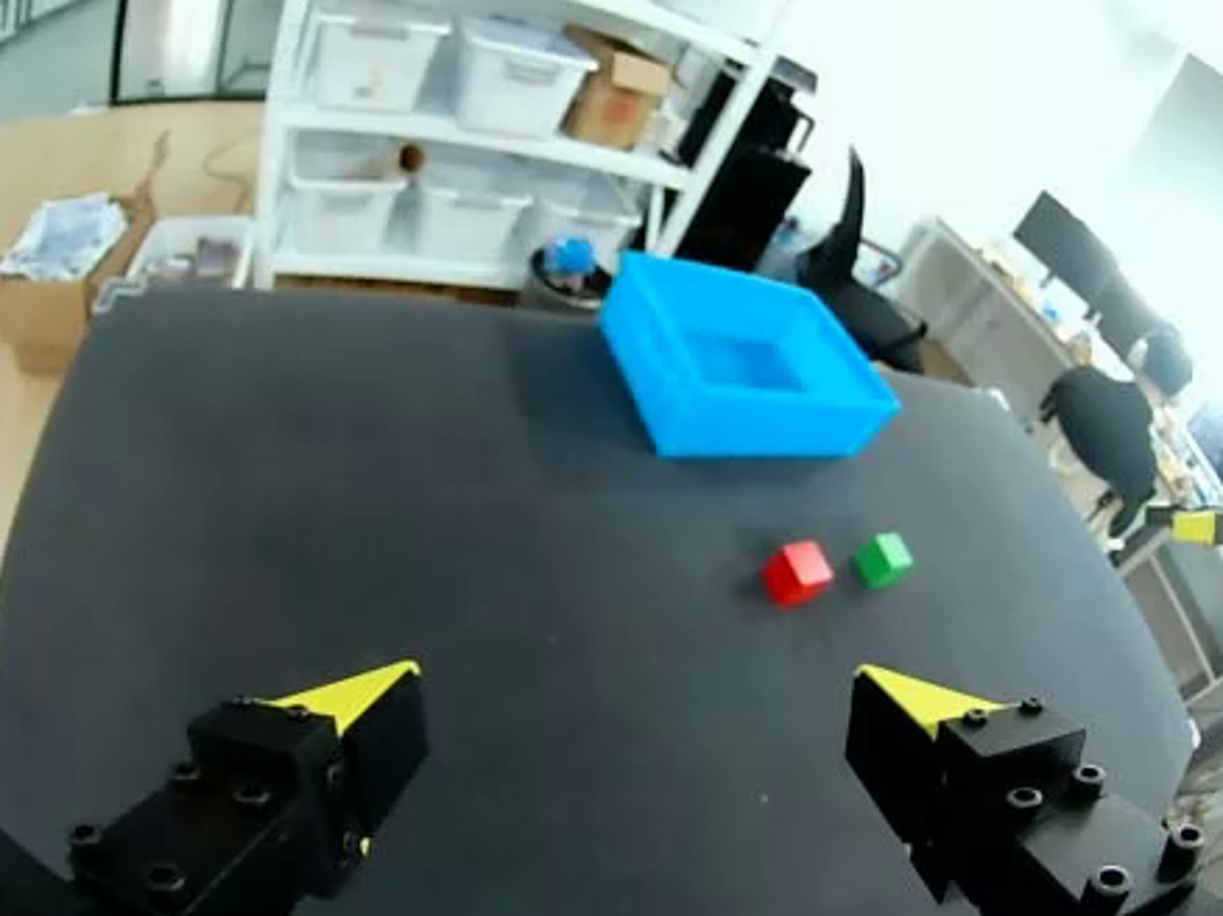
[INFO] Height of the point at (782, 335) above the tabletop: 2.2 centimetres
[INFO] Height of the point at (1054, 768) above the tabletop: 22.9 centimetres
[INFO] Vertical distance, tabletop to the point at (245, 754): 18.1 centimetres
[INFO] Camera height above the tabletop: 26.8 centimetres
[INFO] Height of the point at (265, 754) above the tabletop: 18.3 centimetres
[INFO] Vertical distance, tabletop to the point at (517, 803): 0.0 centimetres
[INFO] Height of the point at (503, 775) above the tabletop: 0.0 centimetres
